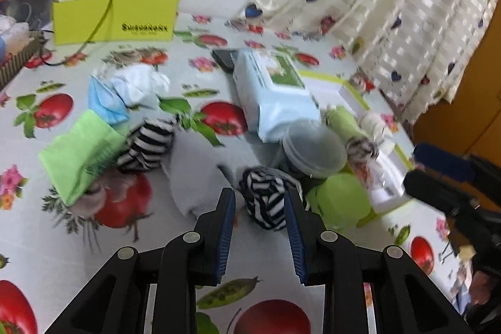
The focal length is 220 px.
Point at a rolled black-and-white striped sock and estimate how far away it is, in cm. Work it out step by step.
Location: (266, 200)
Edges: (253, 220), (279, 169)
Apparent span = sqrt((279 - 253)^2 + (220 - 169)^2) = 57 px
Real span ≈ 5.5 cm
Depth = focal length * real span / apparent span = 220 * 5.5 / 57 = 21.2 cm
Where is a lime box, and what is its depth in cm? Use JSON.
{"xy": [116, 20], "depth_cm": 31.0}
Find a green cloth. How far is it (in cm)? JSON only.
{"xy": [80, 156], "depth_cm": 16.7}
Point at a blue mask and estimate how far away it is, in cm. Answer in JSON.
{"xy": [107, 103], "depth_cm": 20.4}
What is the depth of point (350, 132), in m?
0.264
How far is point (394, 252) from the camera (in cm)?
6.3
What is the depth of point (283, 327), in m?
0.136
